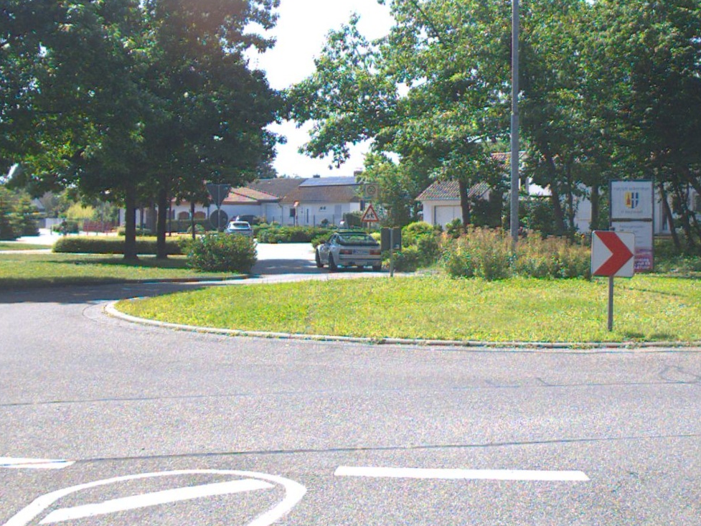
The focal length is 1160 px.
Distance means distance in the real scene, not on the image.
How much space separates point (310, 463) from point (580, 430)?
6.76ft

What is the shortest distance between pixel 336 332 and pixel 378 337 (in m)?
0.69

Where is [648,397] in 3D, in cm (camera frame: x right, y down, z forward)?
(244, 105, 942)

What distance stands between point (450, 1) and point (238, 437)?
122ft

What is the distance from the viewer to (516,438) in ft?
25.9

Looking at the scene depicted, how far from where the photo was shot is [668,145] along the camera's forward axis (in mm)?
37170

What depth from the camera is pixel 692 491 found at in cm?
648

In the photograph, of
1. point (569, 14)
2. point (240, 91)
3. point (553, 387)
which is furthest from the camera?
point (240, 91)

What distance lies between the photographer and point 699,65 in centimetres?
3599

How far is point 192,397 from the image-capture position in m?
9.79

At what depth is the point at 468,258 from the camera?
1944cm

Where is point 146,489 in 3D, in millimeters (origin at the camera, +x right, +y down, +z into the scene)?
(-1120, 1186, 6510)

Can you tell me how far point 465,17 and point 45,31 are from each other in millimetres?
16037

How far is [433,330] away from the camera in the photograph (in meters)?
13.6

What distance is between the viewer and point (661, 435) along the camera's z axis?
7.83m

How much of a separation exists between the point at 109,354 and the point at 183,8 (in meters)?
31.5

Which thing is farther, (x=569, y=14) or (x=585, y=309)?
(x=569, y=14)

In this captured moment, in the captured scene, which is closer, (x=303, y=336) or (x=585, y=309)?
(x=303, y=336)

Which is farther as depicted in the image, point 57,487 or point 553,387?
point 553,387

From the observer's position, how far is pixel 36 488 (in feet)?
21.7

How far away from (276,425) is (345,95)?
33.3 meters

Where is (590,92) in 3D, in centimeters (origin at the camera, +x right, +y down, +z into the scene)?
(897, -608, 4264)

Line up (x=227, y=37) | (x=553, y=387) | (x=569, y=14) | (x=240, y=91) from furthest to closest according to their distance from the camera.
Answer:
(x=240, y=91) > (x=227, y=37) > (x=569, y=14) > (x=553, y=387)
